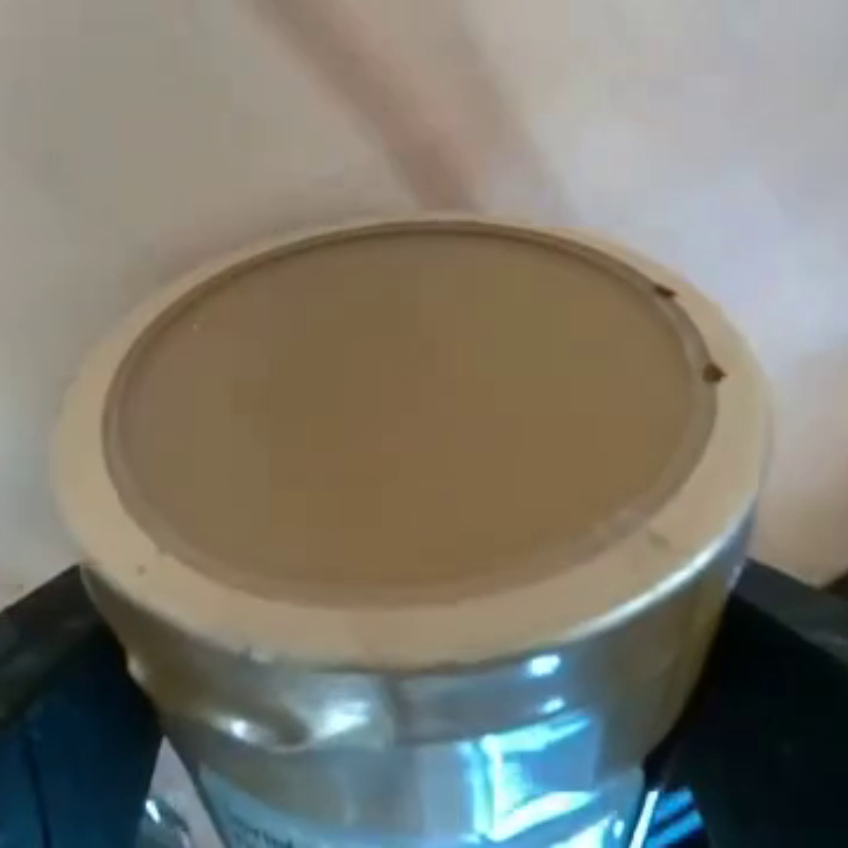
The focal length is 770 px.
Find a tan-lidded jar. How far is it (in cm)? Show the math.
Position in the image: (415, 448)
Edges: (71, 531), (750, 531)
Span in the image = 750 - 71 = 679 px
Physical span ≈ 5.9 cm
Depth = focal length × physical span / span in the image = 770 × 5.9 / 679 = 6.7 cm
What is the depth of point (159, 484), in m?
0.07
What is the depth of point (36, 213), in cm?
8.7
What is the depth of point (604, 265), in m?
0.09
